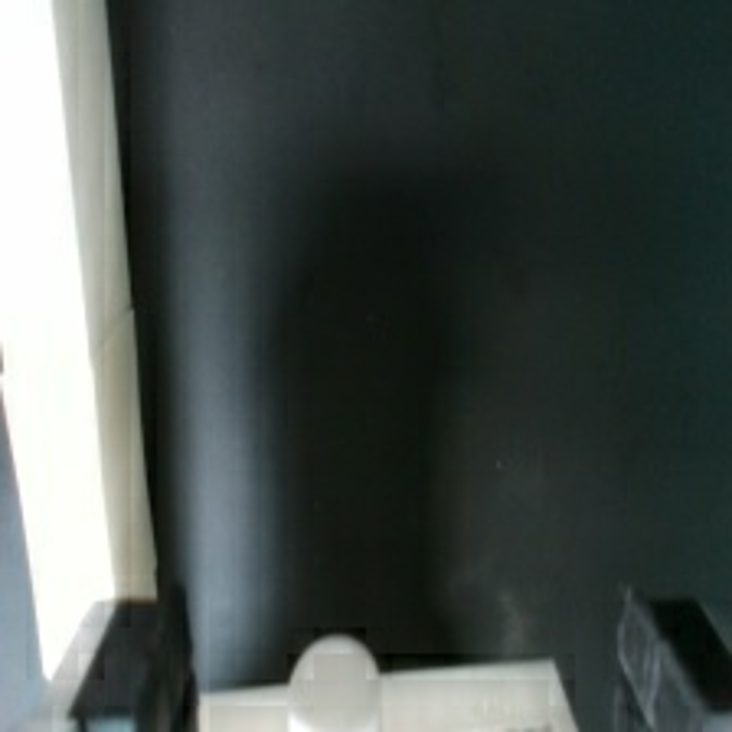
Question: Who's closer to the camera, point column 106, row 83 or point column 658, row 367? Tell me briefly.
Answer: Point column 106, row 83, by the look of it.

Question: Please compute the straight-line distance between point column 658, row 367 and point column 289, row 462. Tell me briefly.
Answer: I'd say 0.124 m.

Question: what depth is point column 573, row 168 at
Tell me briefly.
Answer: I'd say 0.157 m.

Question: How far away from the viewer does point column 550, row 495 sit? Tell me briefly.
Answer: Its depth is about 0.179 m.

